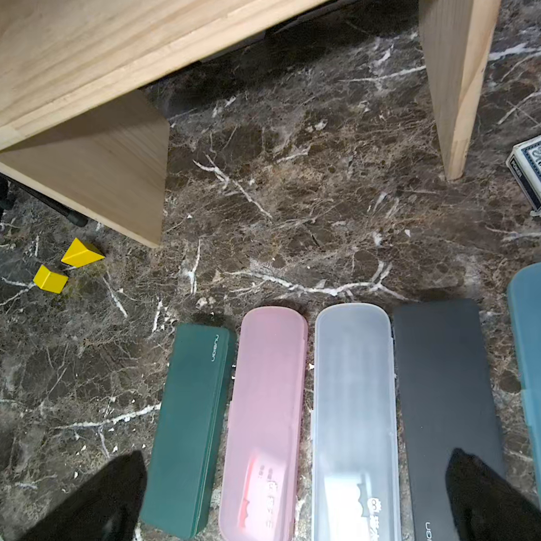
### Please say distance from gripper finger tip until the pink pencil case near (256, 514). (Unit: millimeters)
253 mm.

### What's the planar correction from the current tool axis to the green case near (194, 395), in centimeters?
Left: 10.8 cm, down: 16.4 cm.

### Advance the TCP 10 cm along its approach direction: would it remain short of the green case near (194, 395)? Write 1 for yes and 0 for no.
1

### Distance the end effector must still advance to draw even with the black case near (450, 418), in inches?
4.8 in.

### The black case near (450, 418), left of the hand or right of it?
Right.

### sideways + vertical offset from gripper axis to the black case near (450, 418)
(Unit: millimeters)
Right: 126 mm, down: 113 mm.

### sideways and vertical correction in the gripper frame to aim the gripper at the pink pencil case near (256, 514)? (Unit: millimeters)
Left: 34 mm, down: 224 mm.

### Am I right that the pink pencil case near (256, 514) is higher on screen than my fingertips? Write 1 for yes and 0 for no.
0.

